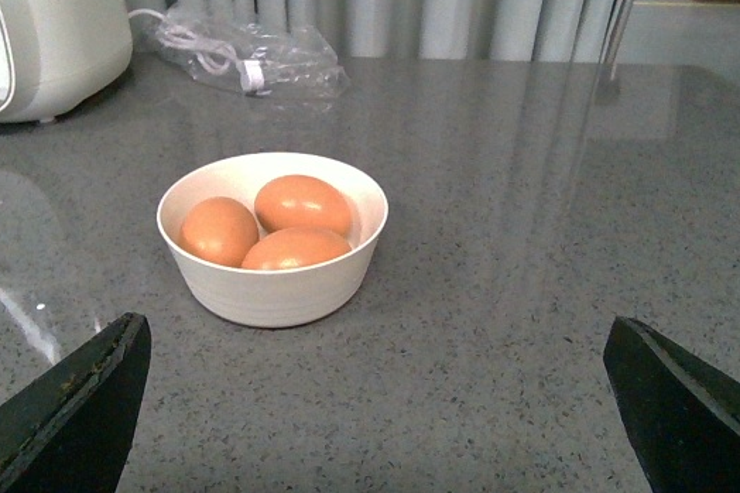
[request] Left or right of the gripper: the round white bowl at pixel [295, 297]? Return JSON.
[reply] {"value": "left"}
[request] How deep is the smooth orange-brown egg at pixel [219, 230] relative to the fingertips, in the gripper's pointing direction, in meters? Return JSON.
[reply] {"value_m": 0.16}
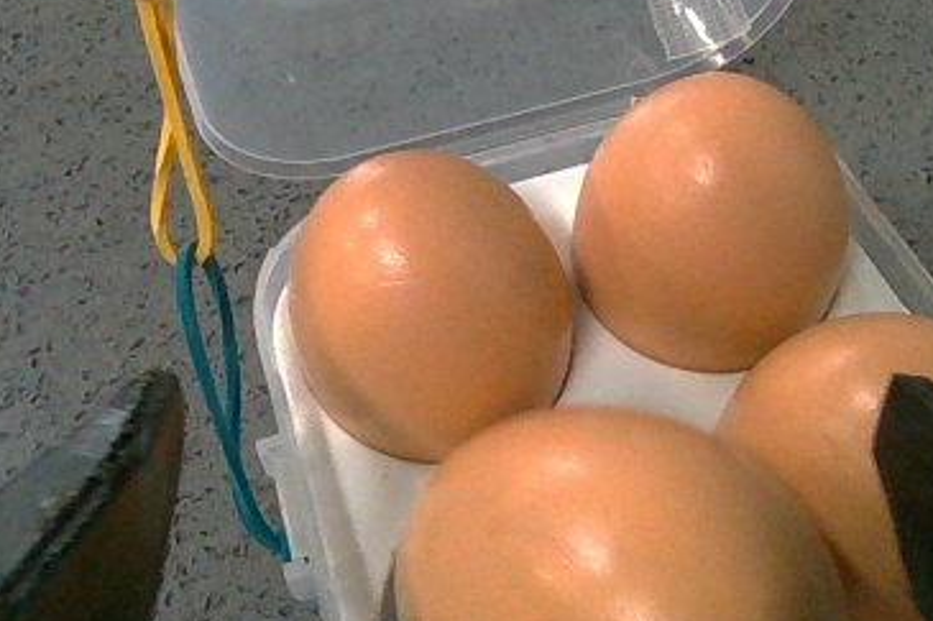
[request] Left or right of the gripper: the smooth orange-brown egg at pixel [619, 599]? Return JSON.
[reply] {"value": "right"}
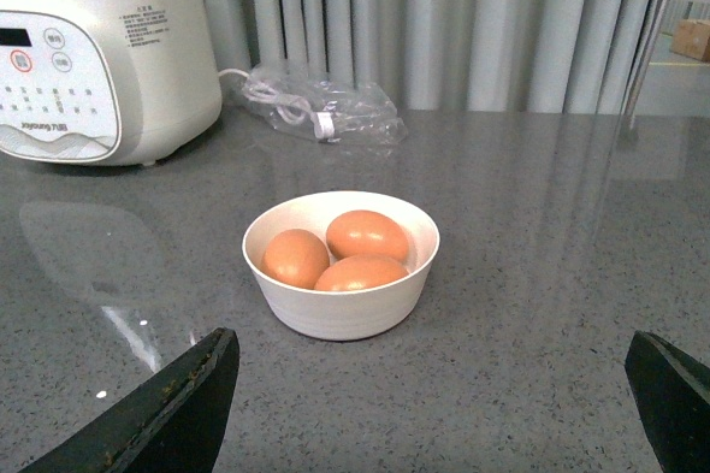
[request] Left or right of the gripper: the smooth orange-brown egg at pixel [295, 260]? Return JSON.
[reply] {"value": "left"}
